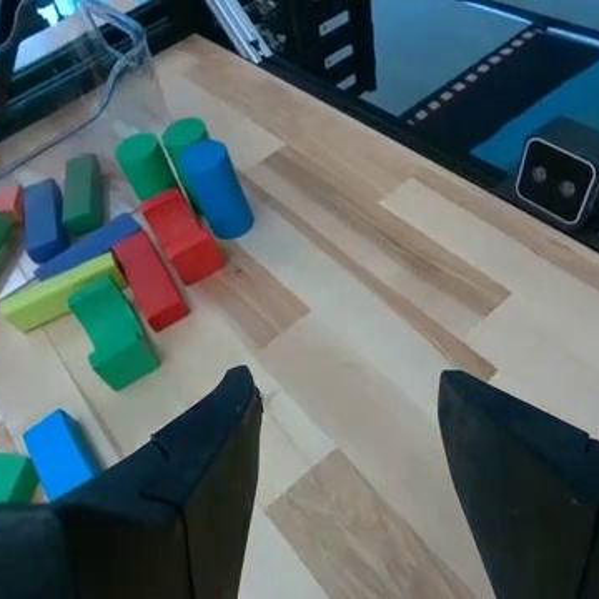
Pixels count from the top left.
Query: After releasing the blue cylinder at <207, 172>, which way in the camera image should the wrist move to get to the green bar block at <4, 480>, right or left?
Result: Left.
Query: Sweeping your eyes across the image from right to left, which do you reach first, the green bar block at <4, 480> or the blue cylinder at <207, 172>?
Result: The blue cylinder.
